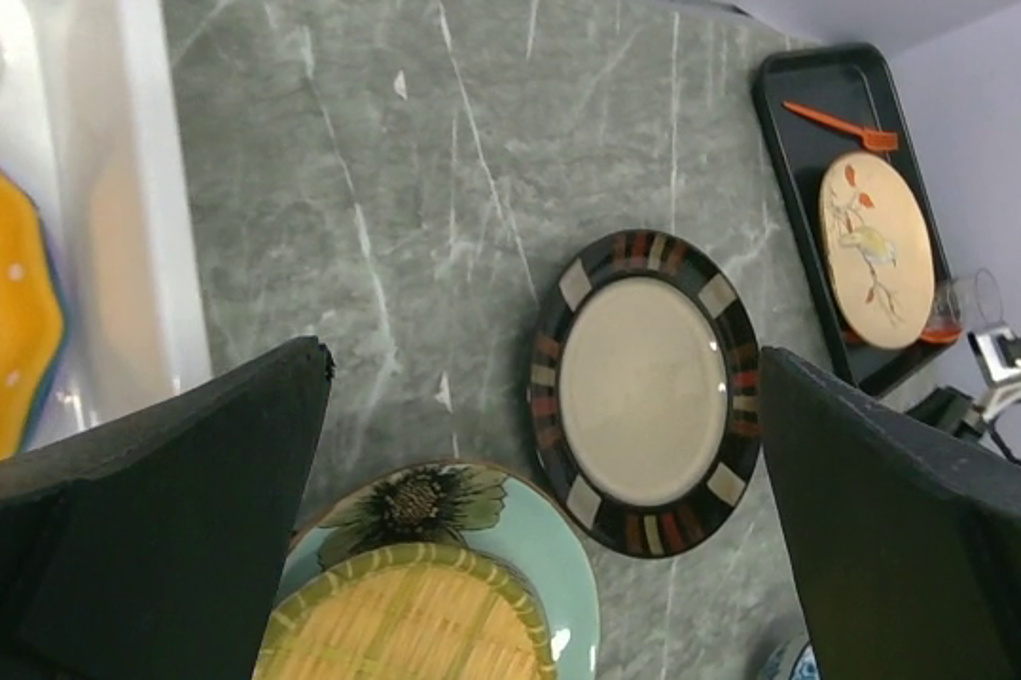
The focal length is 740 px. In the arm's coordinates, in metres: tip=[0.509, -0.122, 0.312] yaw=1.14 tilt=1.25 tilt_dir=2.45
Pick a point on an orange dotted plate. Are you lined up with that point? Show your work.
Orange dotted plate: pixel (16, 328)
Spot straight below the gripper: (213, 430)
Offset right in the image ≈ -0.090 m
Offset up in the image ≈ 0.030 m
Image right, in the arm's axes = (cos(yaw), sin(yaw)) = (cos(1.14), sin(1.14)) = (0.418, 0.909)
Image up, in the arm's axes = (-sin(yaw), cos(yaw)) = (-0.909, 0.418)
Move = offset right × image right + offset up × image up = -0.090 × (0.418, 0.909) + 0.030 × (-0.909, 0.418) = (-0.065, -0.069) m
New position = tip + move = (0.509, -0.122) + (-0.065, -0.069) = (0.444, -0.191) m
Length of the move = √((-0.065)² + (-0.069)²) = 0.095 m
Lined up (within 0.02 m)? 0.095 ≥ 0.02, so no
